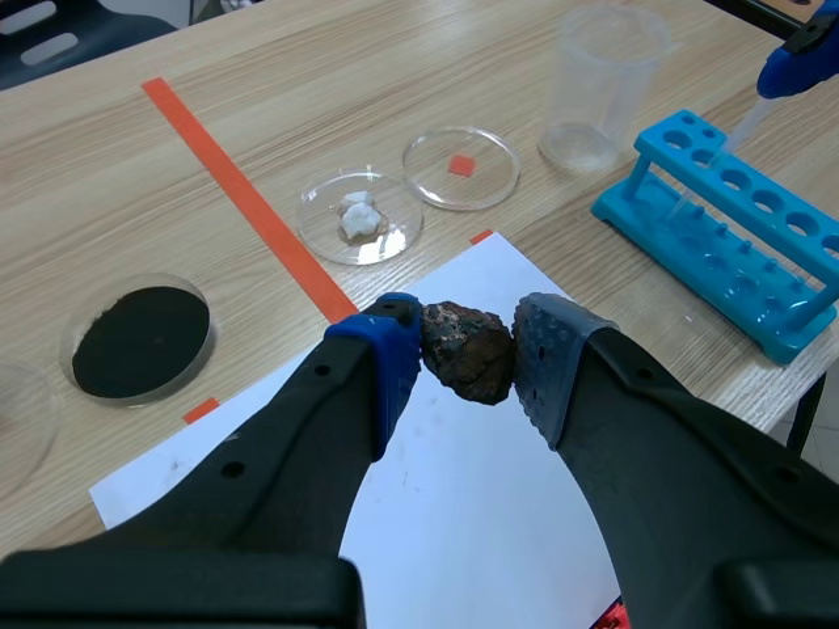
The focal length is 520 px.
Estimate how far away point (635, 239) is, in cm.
36.5
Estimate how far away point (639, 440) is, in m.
0.093
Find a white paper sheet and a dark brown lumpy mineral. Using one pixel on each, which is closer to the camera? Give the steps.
White paper sheet: pixel (472, 526), depth ≈ 26.5 cm
Dark brown lumpy mineral: pixel (471, 349), depth ≈ 13.6 cm
Depths: 13.6 < 26.5
Answer: dark brown lumpy mineral
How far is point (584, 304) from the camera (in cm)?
34.2
